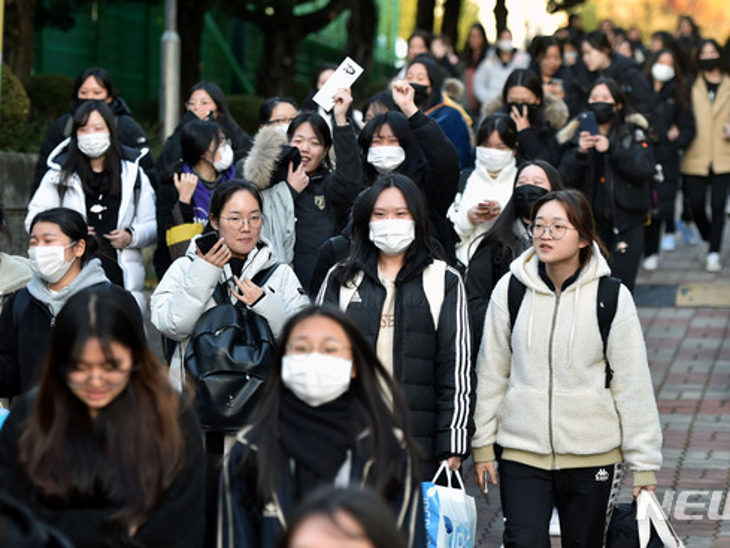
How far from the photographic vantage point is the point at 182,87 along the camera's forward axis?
71.1 feet

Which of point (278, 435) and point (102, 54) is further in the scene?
point (102, 54)

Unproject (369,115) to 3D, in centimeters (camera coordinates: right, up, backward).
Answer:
(3, 96, -981)

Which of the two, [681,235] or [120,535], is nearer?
[120,535]

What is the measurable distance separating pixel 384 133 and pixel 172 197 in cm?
137

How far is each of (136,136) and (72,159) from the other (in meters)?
1.36

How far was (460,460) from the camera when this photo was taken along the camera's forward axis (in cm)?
613

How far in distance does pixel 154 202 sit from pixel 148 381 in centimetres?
481

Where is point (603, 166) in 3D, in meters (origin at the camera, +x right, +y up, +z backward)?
(1.59, 0.71, -10.68)

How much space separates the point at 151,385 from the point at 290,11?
1943cm

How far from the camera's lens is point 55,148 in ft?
30.4

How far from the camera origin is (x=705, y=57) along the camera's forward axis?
621 inches

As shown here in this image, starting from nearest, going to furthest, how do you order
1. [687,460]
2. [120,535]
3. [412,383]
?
1. [120,535]
2. [412,383]
3. [687,460]

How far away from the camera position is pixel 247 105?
800 inches

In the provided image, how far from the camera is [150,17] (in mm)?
24881

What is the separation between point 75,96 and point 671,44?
750cm

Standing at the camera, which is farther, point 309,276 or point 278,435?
point 309,276

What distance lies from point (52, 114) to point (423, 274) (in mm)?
11708

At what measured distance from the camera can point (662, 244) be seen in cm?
1734

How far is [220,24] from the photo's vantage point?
26511 mm

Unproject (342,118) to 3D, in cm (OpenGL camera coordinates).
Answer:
(-12, 84, -868)

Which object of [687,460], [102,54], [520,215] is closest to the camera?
[520,215]

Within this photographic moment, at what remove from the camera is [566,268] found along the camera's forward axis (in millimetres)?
6254
